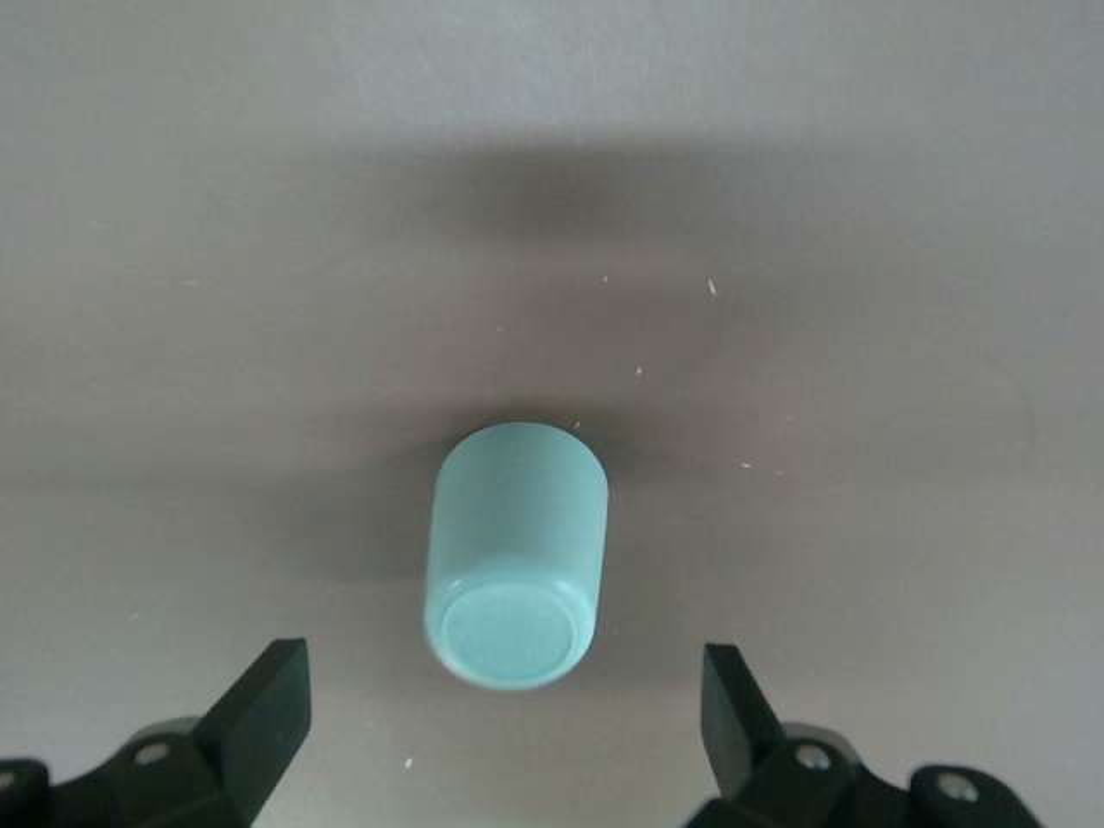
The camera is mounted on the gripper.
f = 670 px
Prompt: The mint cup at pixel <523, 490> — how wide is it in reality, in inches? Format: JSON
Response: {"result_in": 2.4}

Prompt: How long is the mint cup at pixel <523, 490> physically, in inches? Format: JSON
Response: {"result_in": 4.0}

